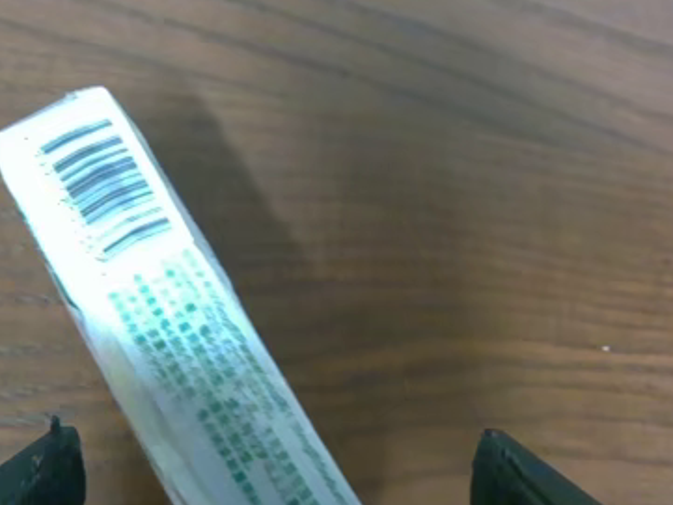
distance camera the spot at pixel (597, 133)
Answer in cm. 21.6 cm
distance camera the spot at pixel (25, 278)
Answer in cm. 14.1 cm
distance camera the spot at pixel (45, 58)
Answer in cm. 16.1 cm
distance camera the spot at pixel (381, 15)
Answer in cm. 20.3 cm
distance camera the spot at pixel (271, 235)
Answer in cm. 16.6 cm
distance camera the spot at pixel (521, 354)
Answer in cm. 17.9 cm
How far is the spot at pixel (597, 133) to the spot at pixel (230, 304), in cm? 16.2 cm
